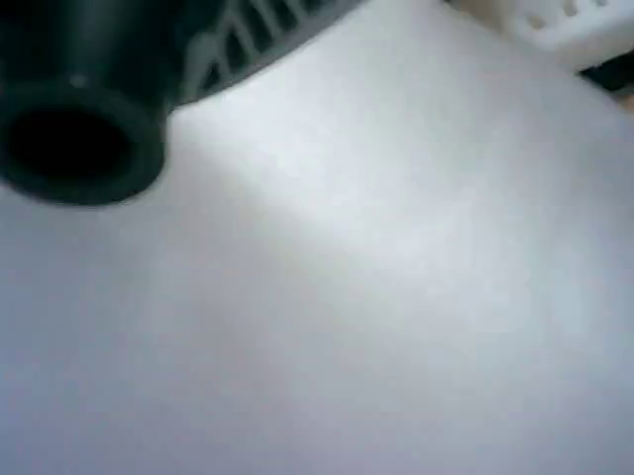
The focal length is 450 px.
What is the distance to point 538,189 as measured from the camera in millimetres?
132

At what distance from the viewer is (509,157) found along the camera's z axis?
128 millimetres

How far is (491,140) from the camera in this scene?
126 mm
